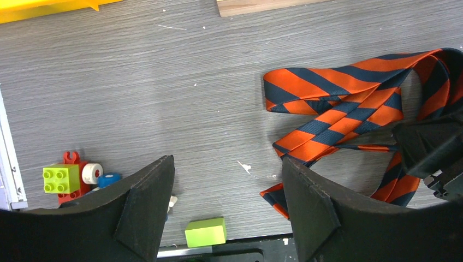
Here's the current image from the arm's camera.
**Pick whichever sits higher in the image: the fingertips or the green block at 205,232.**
The fingertips.

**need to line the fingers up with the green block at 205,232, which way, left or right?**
Left.

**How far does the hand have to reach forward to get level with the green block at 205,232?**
1.4 centimeters.

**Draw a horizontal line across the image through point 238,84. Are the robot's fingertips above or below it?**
Below.

